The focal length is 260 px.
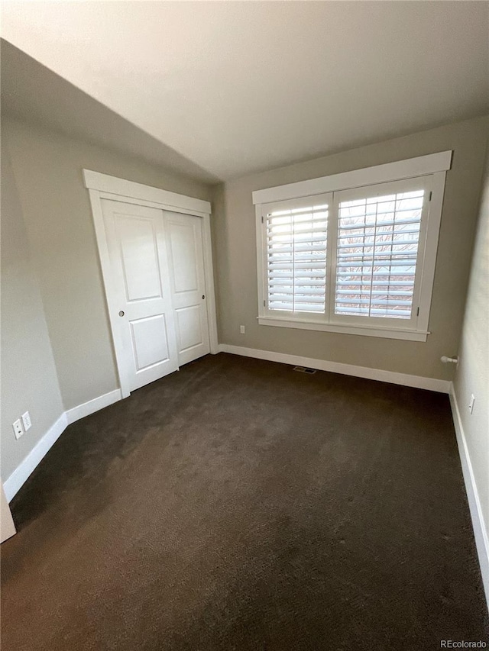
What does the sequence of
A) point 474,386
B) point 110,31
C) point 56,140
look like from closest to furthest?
point 110,31 < point 474,386 < point 56,140

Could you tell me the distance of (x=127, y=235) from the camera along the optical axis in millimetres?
2682

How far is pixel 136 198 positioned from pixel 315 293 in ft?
7.33

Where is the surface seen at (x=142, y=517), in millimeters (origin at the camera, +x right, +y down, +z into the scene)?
(-568, 1067, 1432)

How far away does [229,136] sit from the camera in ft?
7.52

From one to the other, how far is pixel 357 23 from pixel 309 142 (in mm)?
1217

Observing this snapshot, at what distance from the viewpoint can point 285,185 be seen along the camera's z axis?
3.06 meters

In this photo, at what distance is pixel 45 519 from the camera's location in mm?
1440

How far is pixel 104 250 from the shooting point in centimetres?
247

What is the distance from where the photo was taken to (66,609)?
1.04m

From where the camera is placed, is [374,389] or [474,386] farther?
[374,389]

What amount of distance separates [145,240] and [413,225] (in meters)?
2.73

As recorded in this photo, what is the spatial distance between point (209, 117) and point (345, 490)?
2.77 meters

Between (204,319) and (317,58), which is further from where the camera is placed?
(204,319)

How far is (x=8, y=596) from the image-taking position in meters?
1.09

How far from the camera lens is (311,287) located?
10.2ft

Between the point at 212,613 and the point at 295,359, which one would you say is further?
the point at 295,359

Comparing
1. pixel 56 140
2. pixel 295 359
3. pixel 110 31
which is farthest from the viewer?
pixel 295 359

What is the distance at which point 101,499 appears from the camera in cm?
155

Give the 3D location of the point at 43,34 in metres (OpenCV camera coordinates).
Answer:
(-0.99, -1.44, 1.27)

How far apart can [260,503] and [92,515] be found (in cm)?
95

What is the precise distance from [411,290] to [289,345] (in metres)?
1.53

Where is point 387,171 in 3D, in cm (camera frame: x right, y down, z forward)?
(138, -148, 247)
